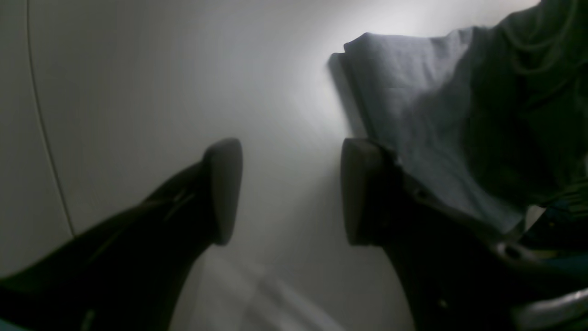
camera-nearest of pixel [231, 279] and pixel [291, 122] ... Pixel [231, 279]
camera-nearest of pixel [505, 163] and pixel [309, 37] ... Pixel [309, 37]
camera-nearest of pixel [166, 70] and pixel [277, 44] ... Pixel [166, 70]
